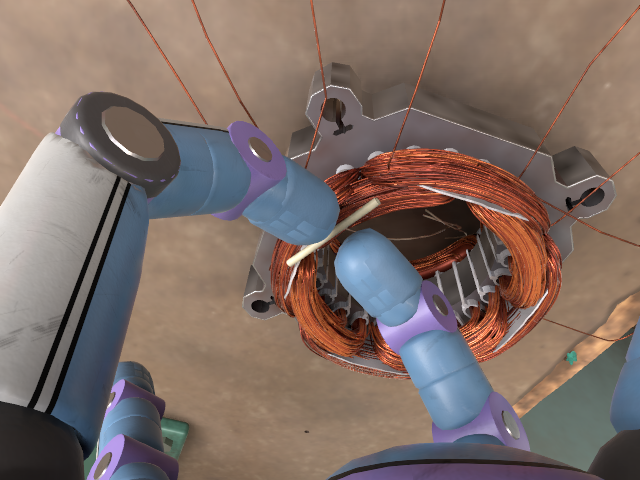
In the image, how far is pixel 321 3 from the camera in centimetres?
18.3

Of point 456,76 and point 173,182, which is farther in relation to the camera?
point 456,76

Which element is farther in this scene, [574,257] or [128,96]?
[574,257]

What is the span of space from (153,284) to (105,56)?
130 millimetres

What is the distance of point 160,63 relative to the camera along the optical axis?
200 mm

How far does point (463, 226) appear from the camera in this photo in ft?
0.804

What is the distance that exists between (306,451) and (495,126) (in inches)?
12.33

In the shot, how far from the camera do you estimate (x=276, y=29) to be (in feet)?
0.623

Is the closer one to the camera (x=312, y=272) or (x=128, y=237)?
(x=128, y=237)

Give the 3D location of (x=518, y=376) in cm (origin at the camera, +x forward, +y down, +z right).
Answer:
(31.9, 9.0, 13.1)

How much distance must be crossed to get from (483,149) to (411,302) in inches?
2.36

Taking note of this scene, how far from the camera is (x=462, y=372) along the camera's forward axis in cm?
15.0

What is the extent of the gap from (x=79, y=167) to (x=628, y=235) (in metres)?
0.255

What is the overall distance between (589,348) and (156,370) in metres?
0.283

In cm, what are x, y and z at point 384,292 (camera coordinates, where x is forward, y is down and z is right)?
(15.4, 1.7, 2.0)

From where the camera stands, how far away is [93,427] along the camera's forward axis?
0.199 feet

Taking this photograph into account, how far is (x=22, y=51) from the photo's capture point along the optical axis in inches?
7.87

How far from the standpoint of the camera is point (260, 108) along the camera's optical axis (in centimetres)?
21.1

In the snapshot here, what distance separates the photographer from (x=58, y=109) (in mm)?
215

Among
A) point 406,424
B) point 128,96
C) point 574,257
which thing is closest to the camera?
point 128,96

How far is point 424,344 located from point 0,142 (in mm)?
212

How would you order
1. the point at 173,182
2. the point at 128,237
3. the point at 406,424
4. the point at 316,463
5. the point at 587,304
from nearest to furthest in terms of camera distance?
the point at 128,237 < the point at 173,182 < the point at 587,304 < the point at 406,424 < the point at 316,463

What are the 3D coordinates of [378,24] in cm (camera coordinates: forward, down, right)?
(18.7, -8.3, 2.3)
